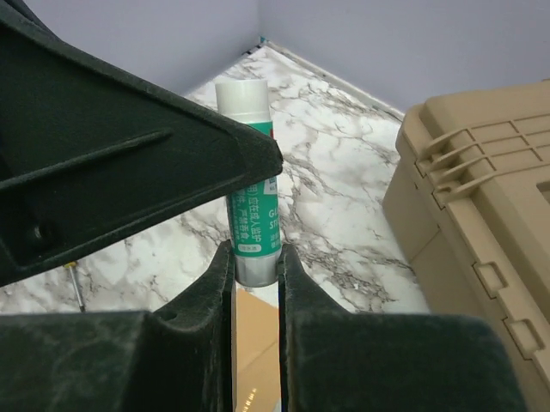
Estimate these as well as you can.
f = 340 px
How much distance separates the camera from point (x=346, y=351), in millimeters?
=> 31 mm
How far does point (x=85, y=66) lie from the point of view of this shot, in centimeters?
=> 8.7 cm
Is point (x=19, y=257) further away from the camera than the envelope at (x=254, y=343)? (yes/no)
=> No
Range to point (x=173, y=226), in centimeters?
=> 50.6 cm
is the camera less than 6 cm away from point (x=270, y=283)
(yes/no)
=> No
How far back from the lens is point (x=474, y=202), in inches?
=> 12.1 in
